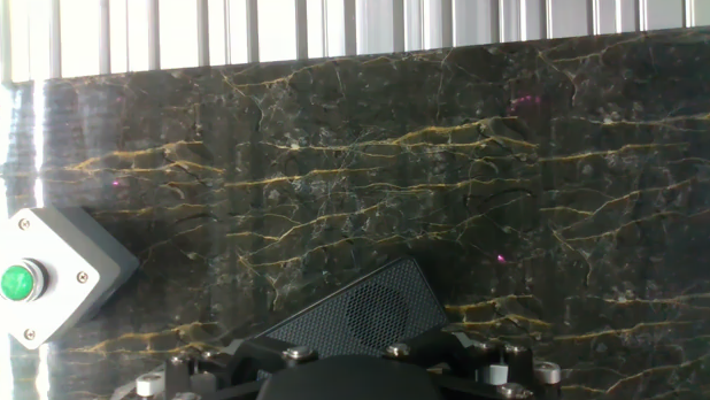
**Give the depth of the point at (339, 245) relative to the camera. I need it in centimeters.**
Approximately 42.5 centimeters.

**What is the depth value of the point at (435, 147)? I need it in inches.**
Its depth is about 16.7 inches.

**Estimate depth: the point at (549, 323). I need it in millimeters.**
About 427 millimeters.

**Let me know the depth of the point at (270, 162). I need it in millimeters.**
The depth is 423 millimeters.

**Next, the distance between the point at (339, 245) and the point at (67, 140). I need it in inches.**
Roughly 9.2 inches in a straight line.

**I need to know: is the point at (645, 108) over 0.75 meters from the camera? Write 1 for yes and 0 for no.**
0

